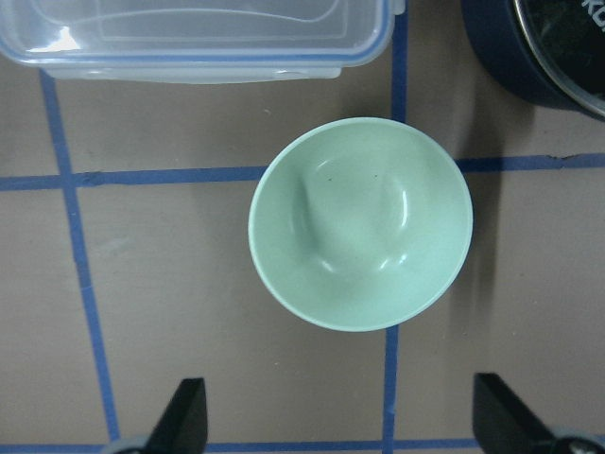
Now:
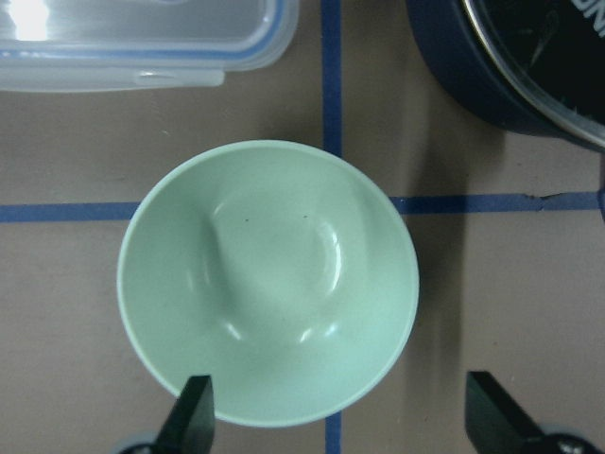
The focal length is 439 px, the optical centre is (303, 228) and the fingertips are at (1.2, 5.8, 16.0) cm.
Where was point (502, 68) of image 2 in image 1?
[540, 61]
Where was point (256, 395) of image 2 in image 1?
[341, 310]
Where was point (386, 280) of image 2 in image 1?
[444, 222]
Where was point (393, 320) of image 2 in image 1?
[450, 252]
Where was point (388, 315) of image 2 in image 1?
[445, 249]
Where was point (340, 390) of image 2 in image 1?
[405, 306]
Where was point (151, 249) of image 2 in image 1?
[270, 202]
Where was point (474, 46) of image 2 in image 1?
[519, 41]
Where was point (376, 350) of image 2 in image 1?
[436, 275]
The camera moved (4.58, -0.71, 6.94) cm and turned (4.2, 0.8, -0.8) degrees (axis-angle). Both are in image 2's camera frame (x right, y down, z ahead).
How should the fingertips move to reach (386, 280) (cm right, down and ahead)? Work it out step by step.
Match in image 1: (444, 222)
Lens distortion: small
Corrected for the turn = (444, 222) rotated by (-4.2, -0.8, 0.8) degrees = (437, 256)
Parallax in x = 437 - 386 = 51 px
Pixels from centre = 437 - 303 = 134 px
Depth = (focal length * move right - pixels from centre * move ahead) / parallax = (439 * 4.58 - 134 * 6.94) / 51 = (2010.62 - 929.96) / 51 = 1080.66 / 51 = 21.2 cm
Right of the camera = (x - centre x) * depth / focal length = (386 - 303) * 21.2 / 439 = 4.0 cm
Down from the camera = (y - centre y) * depth / focal length = (280 - 228) * 21.2 / 439 = 2.5 cm
Offset = (right, down, depth) - fingertips = (4.0, 2.5, 21.2) - (1.2, 5.8, 16.0) = (2.8, -3.3, 5.2) cm
Between the fingers? no
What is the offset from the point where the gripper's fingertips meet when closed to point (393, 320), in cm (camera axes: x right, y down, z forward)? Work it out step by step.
Match in image 1: (450, 252)
Lens distortion: small
Corrected for the turn = (450, 252) rotated by (-4.2, -0.8, 0.8) degrees = (444, 286)
Parallax in x = 444 - 393 = 51 px
Pixels from centre = 444 - 303 = 141 px
Depth = (focal length * move right - pixels from centre * move ahead) / parallax = (439 * 4.58 - 141 * 6.94) / 51 = (2010.62 - 978.54) / 51 = 1032.08 / 51 = 20.2 cm
Right of the camera = (x - centre x) * depth / focal length = (393 - 303) * 20.2 / 439 = 4.1 cm
Down from the camera = (y - centre y) * depth / focal length = (320 - 228) * 20.2 / 439 = 4.2 cm
Offset = (right, down, depth) - fingertips = (4.1, 4.2, 20.2) - (1.2, 5.8, 16.0) = (2.9, -1.6, 4.2) cm
Between the fingers? no
